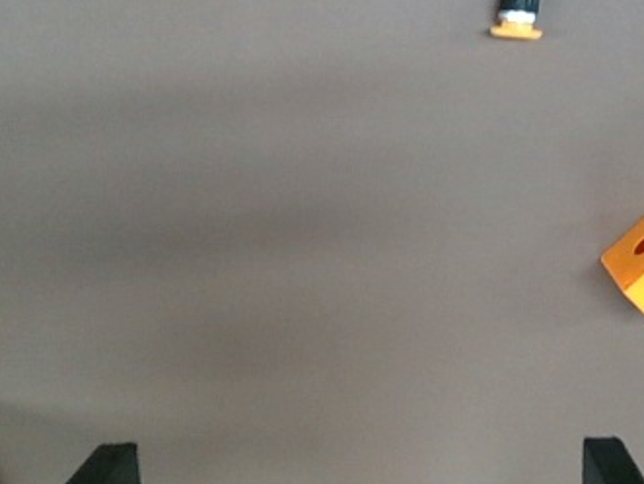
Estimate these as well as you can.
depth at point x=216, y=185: 62.4 cm.
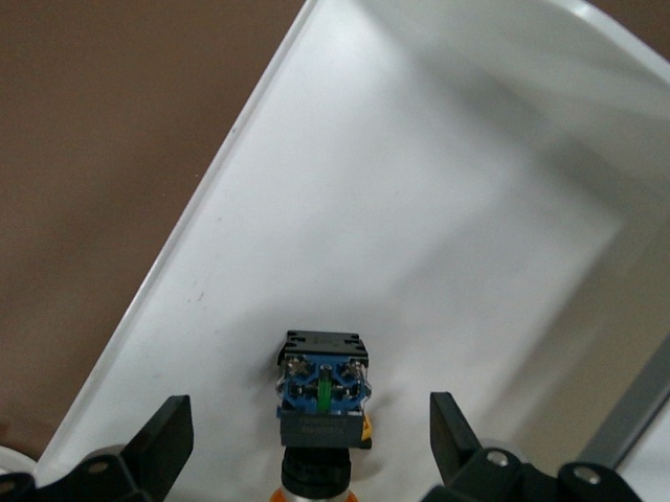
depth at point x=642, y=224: 18.8 cm.
